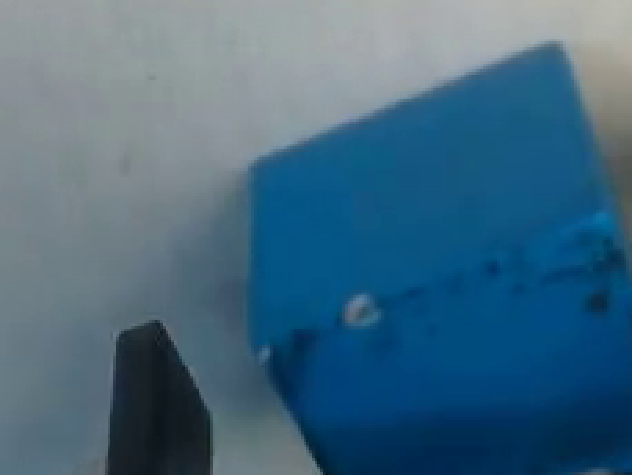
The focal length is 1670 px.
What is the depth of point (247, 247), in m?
0.273
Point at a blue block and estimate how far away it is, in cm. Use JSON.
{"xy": [456, 338], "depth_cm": 22.5}
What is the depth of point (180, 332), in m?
0.285
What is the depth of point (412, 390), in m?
0.230
